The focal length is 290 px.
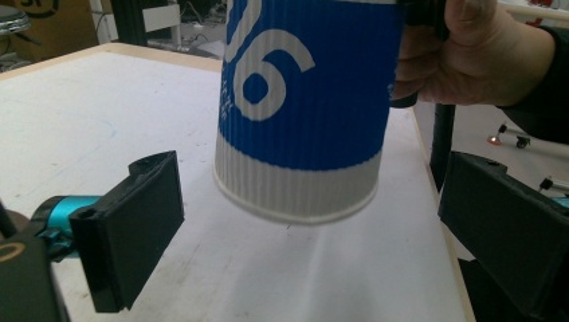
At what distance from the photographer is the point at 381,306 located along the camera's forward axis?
167mm

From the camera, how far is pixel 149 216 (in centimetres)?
7.8

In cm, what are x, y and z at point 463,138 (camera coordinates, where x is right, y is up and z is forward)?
(108.0, 13.3, 174.8)

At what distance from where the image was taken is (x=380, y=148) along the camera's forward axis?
0.374 ft

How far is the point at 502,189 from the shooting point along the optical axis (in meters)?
0.07

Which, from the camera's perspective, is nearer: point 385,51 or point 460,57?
point 385,51

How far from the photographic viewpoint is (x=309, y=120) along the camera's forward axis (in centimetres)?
9.4

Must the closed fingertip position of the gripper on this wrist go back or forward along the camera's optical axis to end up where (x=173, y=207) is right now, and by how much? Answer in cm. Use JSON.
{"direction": "back", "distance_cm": 2.3}

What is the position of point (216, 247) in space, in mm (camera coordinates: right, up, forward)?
(-44, -56, 189)

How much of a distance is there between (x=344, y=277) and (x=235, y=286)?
67 mm

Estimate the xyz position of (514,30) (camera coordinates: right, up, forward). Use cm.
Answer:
(13.8, 7.8, 17.3)

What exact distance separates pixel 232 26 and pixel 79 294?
16.0 centimetres

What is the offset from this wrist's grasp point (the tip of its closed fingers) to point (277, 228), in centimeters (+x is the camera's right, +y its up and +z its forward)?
(-1.5, -4.1, 9.4)

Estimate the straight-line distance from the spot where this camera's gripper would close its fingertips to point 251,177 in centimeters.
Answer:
2.3

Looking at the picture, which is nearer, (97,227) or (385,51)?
(97,227)

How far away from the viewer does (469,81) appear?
0.632ft

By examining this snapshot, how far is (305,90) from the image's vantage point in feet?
0.30

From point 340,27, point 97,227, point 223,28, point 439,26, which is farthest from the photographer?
point 223,28

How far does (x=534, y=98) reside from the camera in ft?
0.69

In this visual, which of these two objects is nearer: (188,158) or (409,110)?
(188,158)

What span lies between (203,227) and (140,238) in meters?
0.13

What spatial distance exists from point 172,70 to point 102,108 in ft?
0.47

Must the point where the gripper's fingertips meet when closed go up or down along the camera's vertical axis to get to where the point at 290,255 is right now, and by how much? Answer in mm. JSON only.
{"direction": "down", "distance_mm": 54}

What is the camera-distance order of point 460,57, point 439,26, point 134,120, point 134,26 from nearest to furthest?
point 439,26
point 460,57
point 134,120
point 134,26

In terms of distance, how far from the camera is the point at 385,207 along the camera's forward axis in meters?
0.24

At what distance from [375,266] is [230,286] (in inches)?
3.66

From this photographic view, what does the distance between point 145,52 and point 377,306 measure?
1.760 ft
